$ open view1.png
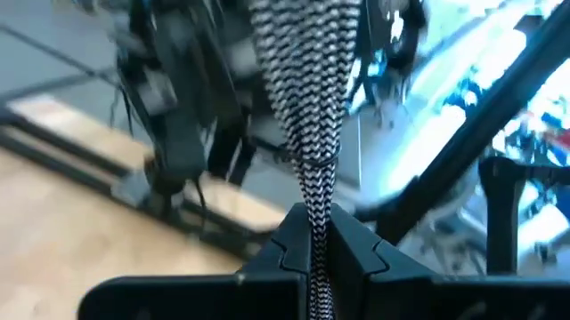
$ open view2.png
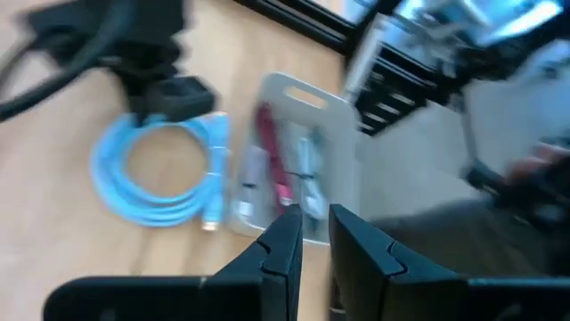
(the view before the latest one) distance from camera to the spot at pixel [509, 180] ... 0.38 meters
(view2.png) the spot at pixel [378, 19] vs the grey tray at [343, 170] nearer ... the grey tray at [343, 170]
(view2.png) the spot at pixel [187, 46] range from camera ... 0.41 meters
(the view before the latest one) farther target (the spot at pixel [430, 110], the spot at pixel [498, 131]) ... the spot at pixel [430, 110]
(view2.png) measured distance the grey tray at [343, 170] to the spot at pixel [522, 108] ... 3.25 meters
